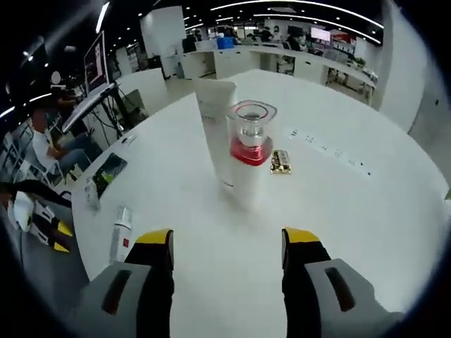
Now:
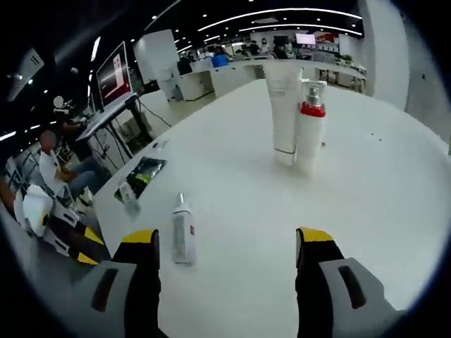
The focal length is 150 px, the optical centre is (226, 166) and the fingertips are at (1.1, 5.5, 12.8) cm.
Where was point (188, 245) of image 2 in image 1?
[120, 256]
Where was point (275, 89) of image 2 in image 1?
[204, 114]
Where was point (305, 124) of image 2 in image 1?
[237, 166]
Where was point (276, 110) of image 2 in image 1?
[210, 138]
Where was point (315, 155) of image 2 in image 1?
[255, 195]
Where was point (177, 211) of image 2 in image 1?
[116, 223]
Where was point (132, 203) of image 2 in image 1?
[93, 203]
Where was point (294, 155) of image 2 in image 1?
[233, 189]
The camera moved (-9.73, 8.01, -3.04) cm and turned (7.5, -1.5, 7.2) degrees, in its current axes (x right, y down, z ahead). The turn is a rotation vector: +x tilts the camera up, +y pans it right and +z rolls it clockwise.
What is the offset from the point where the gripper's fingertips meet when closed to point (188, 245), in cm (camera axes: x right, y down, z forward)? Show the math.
In image 1: (120, 256)
Lens distortion: too large to triangulate
Depth by eye ≈ 17.5 cm
Right of the camera ≈ -5.1 cm
Down from the camera ≈ 10.6 cm
Offset = (right, down, depth) − fingertips = (-5.1, 10.6, 17.5) − (1.1, 5.5, 12.8) = (-6.2, 5.1, 4.7) cm
Between the fingers? no
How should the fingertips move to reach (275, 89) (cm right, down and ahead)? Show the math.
In image 1: (204, 114)
Lens distortion: too large to triangulate
Depth by eye ≈ 19.4 cm
Right of the camera ≈ 7.3 cm
Down from the camera ≈ -11.5 cm
Offset = (right, down, depth) − fingertips = (7.3, -11.5, 19.4) − (1.1, 5.5, 12.8) = (6.2, -17.0, 6.6) cm
Between the fingers? no
